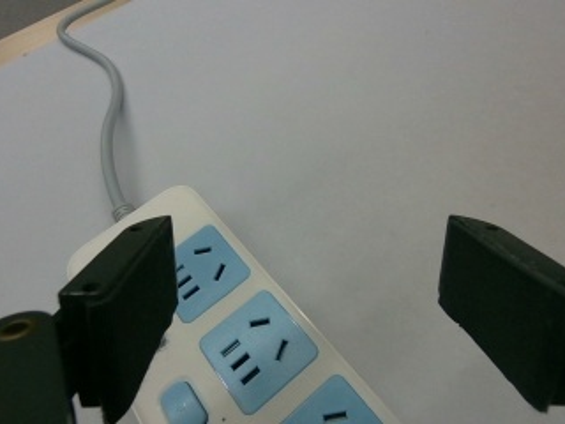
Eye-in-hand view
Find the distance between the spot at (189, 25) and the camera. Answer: 0.326 m
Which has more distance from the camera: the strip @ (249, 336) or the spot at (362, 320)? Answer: The spot at (362, 320)
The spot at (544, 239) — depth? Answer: 0.186 m
